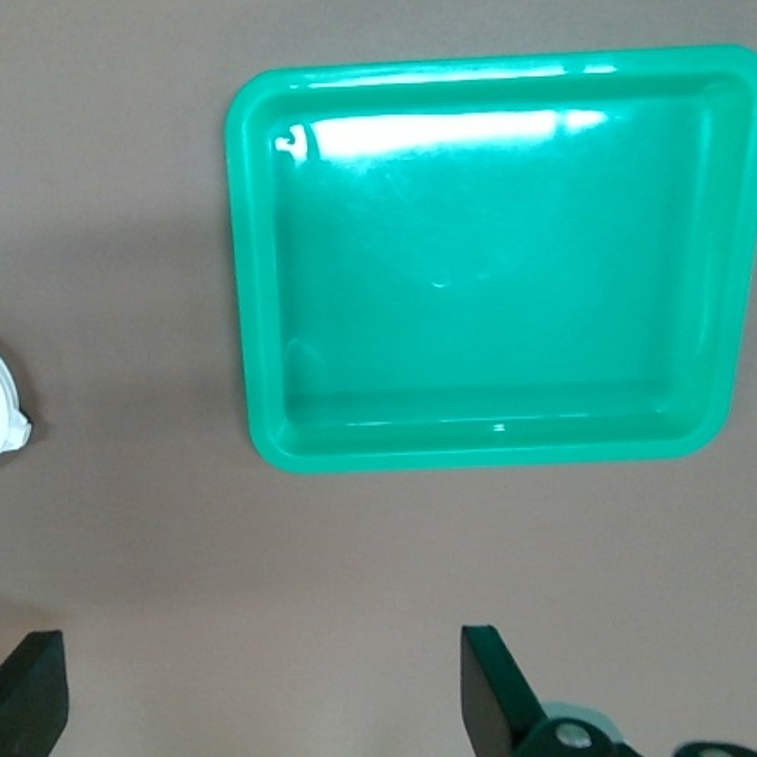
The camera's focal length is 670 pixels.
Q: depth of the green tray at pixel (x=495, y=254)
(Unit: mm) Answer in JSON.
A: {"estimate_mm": 455}
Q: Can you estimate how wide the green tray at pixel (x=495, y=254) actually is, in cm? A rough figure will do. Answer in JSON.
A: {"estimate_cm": 33}
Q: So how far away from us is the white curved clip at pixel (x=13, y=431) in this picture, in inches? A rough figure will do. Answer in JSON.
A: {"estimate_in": 19}
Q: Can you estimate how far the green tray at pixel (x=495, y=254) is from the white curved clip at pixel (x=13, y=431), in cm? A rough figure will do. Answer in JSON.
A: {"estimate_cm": 36}
